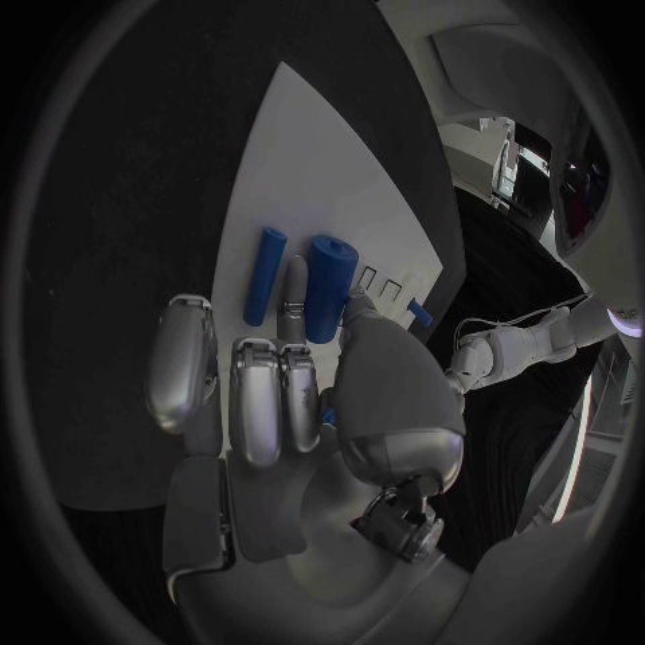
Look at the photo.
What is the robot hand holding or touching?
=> The thick blue cylinder
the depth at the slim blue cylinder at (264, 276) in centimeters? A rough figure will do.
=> 10 cm.
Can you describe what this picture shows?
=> A grey robotic hand reaches over a pale panel with blue cylinders on it, set on a dark surface, with another robot arm off to the right.
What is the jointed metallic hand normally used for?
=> Grasping and handling objects
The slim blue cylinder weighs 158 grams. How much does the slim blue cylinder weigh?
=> 158 grams
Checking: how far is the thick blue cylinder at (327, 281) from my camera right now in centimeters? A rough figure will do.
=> 12 cm.
